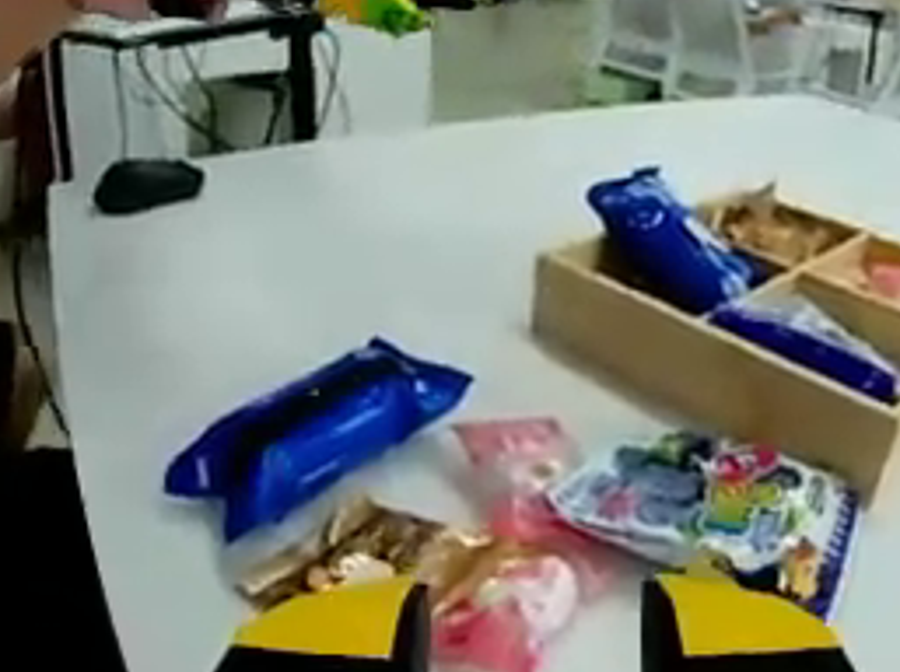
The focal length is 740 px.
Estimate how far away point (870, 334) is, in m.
0.353
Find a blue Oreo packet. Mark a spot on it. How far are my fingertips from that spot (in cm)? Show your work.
Where the fingertips would meet: pixel (598, 546), depth ≈ 12.8 cm
Blue Oreo packet: pixel (281, 446), depth ≈ 23.5 cm
Forward = object depth − fingertip depth = 23.5 − 12.8 = 10.7 cm
Right of the fingertips ≈ -9.8 cm
Down from the fingertips ≈ 1.3 cm
Total distance = √(forward² + right² + down²) = √(10.7² + (-9.8)² + 1.3²) = 14.6 cm
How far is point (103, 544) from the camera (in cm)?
22.1
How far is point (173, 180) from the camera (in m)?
0.559
